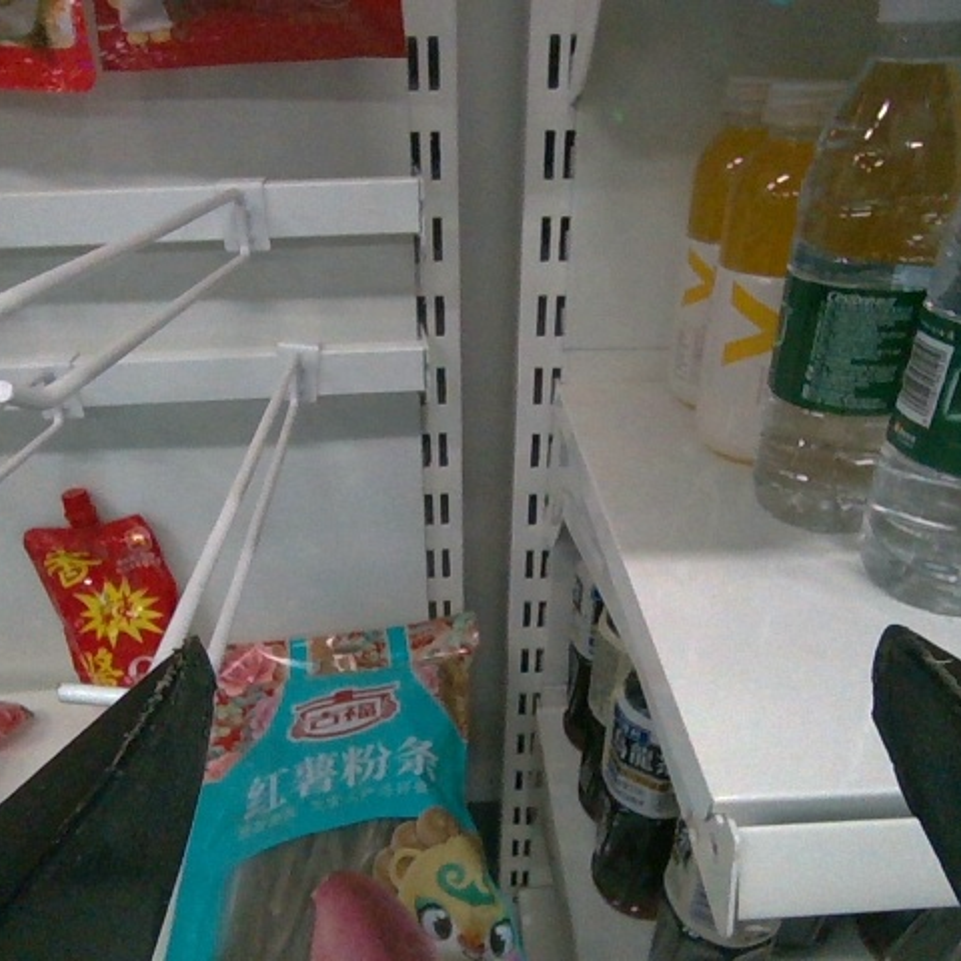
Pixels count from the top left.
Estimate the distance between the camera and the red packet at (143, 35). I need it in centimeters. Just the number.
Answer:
38.4
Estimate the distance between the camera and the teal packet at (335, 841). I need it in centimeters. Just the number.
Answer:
45.4
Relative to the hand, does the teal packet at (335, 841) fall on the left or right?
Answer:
left
